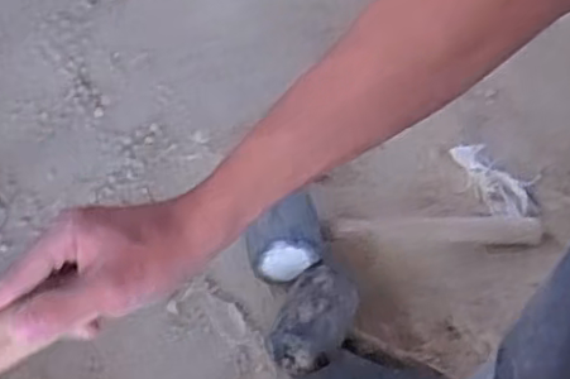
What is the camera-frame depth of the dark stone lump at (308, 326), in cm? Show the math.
Edge pixels: (334, 266), (290, 375)
Physical size across the line of sight ≈ 10.2 cm
Apparent size = √((334 - 290)² + (375 - 266)²) = 118 px
Focal length ≈ 790 px
Distance from the camera = focal length · physical size / apparent size = 790 · 10.2 / 118 = 68.3 cm
